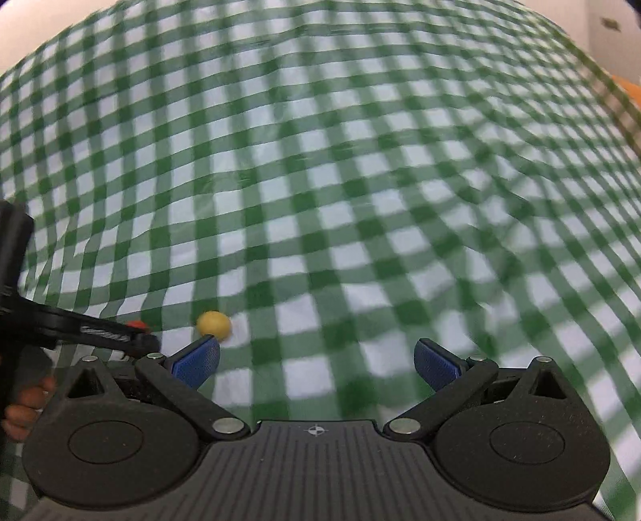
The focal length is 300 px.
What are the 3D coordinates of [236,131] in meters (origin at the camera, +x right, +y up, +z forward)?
(-0.114, 0.194, 0.382)

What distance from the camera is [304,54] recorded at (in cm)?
38.5

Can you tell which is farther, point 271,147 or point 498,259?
point 271,147

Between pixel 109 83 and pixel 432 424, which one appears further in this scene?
pixel 109 83

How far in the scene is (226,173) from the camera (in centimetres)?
37.1

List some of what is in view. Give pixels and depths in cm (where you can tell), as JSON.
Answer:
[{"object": "red tomato", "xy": [136, 324]}, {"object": "yellow fruit", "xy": [214, 324], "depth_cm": 23.9}]

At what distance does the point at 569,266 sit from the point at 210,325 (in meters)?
0.349

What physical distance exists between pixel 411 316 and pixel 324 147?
10.08 inches

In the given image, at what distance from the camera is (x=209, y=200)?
0.360m

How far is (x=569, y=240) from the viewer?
0.246 meters

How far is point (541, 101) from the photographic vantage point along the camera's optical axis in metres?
0.396

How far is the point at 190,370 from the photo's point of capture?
0.098m

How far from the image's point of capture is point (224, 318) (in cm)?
24.5

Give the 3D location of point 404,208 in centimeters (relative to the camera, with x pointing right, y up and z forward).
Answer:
(9.7, 6.8, 32.4)

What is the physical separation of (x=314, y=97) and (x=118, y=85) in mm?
337

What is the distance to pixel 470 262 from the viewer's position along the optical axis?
0.252 metres

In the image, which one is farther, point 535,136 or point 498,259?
point 535,136

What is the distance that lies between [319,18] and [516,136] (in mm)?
377
